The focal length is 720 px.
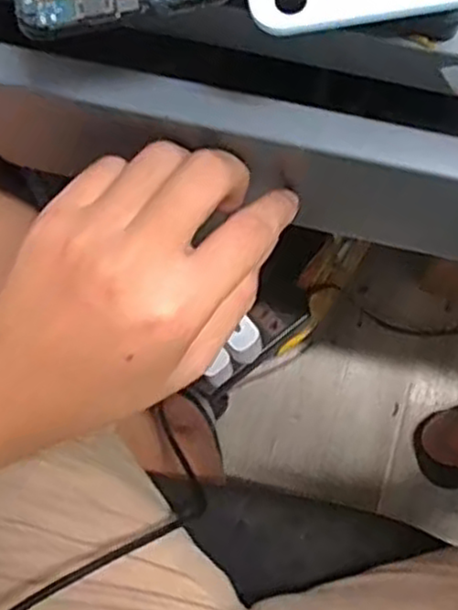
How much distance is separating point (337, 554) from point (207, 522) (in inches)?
4.03

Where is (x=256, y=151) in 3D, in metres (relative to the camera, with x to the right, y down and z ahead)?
(0.029, -0.155, 0.713)

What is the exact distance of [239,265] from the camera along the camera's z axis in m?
0.304

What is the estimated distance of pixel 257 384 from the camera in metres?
0.955

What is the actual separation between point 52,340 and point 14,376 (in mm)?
24

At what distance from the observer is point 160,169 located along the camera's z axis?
304mm

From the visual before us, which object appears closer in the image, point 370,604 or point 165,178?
point 165,178

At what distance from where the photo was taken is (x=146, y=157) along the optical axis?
310 mm

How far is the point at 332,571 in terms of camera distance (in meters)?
0.544

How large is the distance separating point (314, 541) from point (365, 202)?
1.161 ft

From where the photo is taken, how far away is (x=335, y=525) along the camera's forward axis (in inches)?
21.84

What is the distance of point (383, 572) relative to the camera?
0.500 m

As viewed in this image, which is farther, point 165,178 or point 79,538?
point 79,538

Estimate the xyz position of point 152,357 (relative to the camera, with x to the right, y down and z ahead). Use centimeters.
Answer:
(-3.0, 2.0, 30.2)

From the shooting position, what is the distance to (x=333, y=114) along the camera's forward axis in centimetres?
29.9

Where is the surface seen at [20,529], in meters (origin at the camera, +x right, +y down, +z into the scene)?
(-0.120, 0.131, 0.455)

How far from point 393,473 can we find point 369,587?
1.465ft

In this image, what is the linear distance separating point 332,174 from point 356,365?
0.313 metres

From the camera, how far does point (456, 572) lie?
471 millimetres

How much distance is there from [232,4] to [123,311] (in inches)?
4.81
